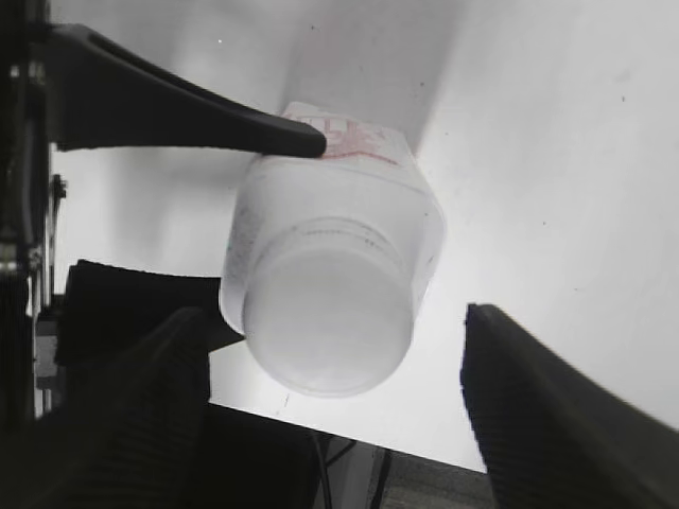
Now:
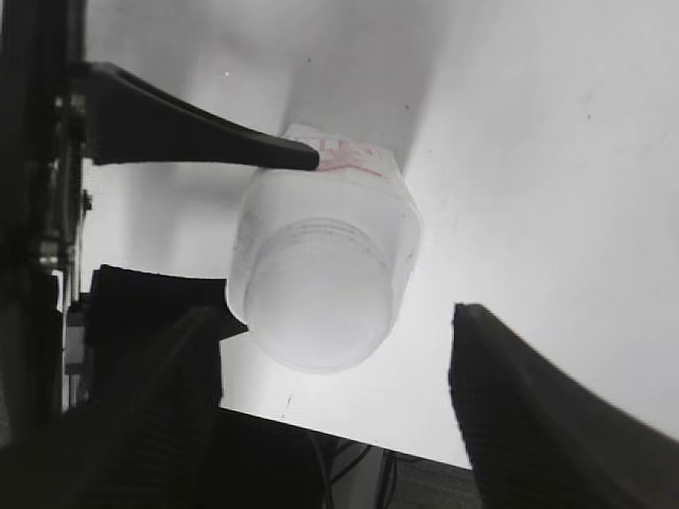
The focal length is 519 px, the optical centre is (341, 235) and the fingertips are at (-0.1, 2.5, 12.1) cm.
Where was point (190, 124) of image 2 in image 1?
[175, 100]
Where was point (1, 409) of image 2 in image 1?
out of view
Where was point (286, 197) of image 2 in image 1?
[291, 191]
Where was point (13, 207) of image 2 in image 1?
out of view
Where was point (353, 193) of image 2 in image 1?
[367, 189]
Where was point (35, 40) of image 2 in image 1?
out of view
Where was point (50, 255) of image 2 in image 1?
[8, 259]
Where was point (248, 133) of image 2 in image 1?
[244, 111]
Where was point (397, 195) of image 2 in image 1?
[417, 189]
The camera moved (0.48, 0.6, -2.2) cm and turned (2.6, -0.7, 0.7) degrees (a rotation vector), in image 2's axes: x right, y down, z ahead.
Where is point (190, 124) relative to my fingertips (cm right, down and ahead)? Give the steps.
Match in image 1: (175, 100)
Lens distortion: small
Without the rotation = (175, 100) rotated by (-2.6, 0.7, -0.7) degrees = (182, 127)
Shift in x = 182 - 190 = -8 px, too small to triangulate
Estimated depth ≈ 14.7 cm
Right of the camera = (x - centre x) · depth / focal length = (190 - 341) · 14.7 / 519 = -4.3 cm
Down from the camera = (y - centre y) · depth / focal length = (124 - 235) · 14.7 / 519 = -3.1 cm
Offset = (right, down, depth) - fingertips = (-4.3, -3.1, 14.7) - (-0.1, 2.5, 12.1) = (-4.2, -5.6, 2.6) cm
Is that point where the fingertips would close? no
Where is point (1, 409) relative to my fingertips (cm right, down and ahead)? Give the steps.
Match in image 1: out of view, so can't triangulate
Estimated depth ≈ 15.8 cm
Right of the camera = (x - centre x) · depth / focal length = (1 - 341) · 15.8 / 519 = -10.4 cm
Down from the camera = (y - centre y) · depth / focal length = (409 - 235) · 15.8 / 519 = 5.3 cm
Offset = (right, down, depth) - fingertips = (-10.4, 5.3, 15.8) - (-0.1, 2.5, 12.1) = (-10.3, 2.8, 3.7) cm
Is that point where the fingertips would close? no
